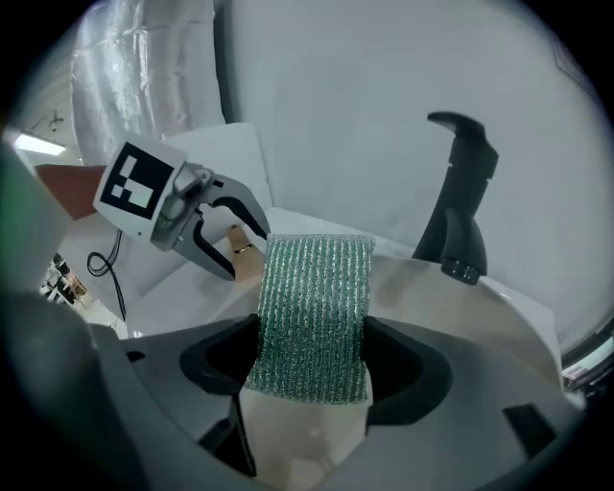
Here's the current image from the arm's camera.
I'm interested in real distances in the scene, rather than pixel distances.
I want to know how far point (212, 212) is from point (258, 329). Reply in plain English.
About 0.296 metres apart.
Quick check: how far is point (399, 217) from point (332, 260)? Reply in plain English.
Just about 0.217 metres.
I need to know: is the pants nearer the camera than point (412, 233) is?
I can't spot any pants.
